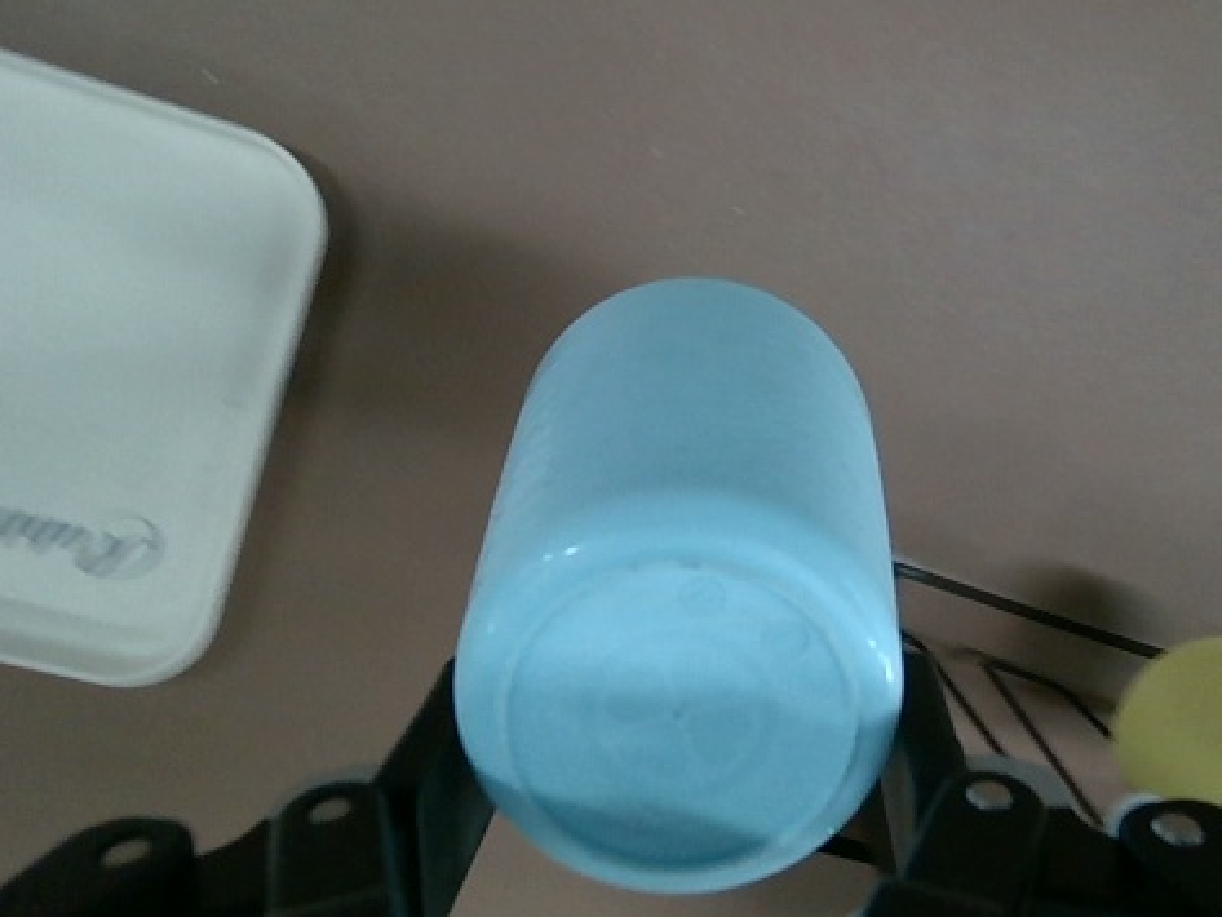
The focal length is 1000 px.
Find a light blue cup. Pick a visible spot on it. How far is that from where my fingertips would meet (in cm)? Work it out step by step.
Where the fingertips would meet: pixel (691, 699), depth ≈ 16.4 cm
Light blue cup: pixel (680, 670), depth ≈ 12.6 cm
Forward = object depth - fingertip depth = 12.6 - 16.4 = -3.8 cm
Right of the fingertips ≈ 0.1 cm
Down from the fingertips ≈ -1.8 cm
Distance = sqrt(forward^2 + right^2 + down^2) = sqrt((-3.8)^2 + 0.1^2 + (-1.8)^2) = 4.2 cm
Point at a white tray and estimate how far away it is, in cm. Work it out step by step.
Position in the image: (122, 244)
Edges: (122, 91), (122, 683)
Size in pixels = 683 - 91 = 592 px
True size ≈ 22.8 cm
Depth = focal length * true size / size in pixels = 1000 * 22.8 / 592 = 38.5 cm
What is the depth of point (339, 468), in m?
0.393
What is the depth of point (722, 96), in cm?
38.9
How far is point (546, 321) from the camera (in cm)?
39.5
